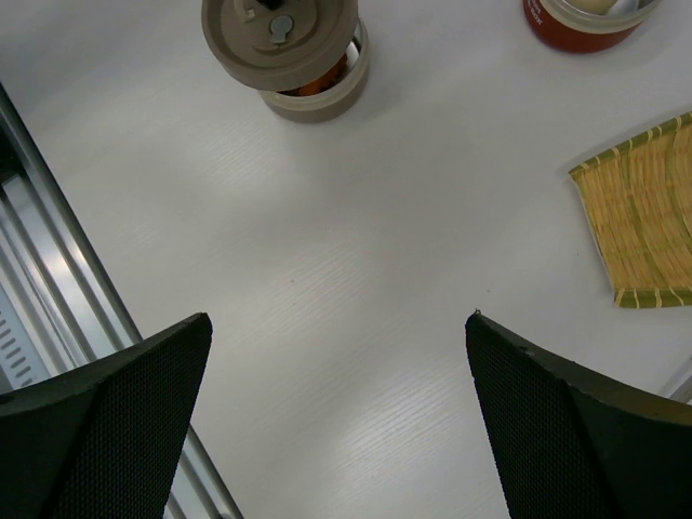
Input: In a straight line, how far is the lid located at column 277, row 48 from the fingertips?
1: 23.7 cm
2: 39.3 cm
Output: 1
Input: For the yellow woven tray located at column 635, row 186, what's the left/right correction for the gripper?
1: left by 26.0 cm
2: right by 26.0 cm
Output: 2
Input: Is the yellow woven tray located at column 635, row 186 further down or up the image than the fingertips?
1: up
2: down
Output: 1
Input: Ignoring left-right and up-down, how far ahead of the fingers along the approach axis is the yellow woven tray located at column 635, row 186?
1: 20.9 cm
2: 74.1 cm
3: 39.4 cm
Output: 1
